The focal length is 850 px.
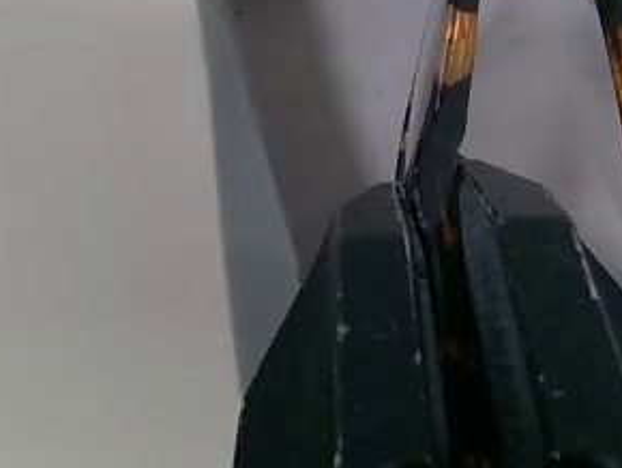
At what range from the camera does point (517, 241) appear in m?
0.072

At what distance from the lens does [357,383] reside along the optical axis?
6.3 centimetres

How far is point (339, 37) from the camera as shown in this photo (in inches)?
6.27

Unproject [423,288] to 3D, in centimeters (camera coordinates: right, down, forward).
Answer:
(0.9, 0.4, 7.1)

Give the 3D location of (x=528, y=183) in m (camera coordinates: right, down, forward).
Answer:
(0.021, -0.005, 0.083)

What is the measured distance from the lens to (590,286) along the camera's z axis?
69 millimetres

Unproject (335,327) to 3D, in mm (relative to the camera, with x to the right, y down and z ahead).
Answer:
(2, 7, 68)

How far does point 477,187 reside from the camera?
8.1cm

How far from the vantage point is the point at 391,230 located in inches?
3.03

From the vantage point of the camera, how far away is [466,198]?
0.266ft

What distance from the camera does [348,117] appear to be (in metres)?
0.147

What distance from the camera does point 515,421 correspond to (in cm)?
6.3

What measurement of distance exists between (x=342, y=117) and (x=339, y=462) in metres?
0.095
